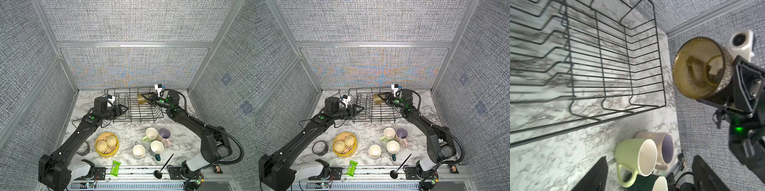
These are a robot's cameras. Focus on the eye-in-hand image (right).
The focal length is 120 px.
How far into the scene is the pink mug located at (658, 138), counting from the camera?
0.376m
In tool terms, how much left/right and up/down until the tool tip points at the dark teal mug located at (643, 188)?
0.013m to the left, then 0.265m down
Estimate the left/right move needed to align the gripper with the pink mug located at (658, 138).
0.033m to the right
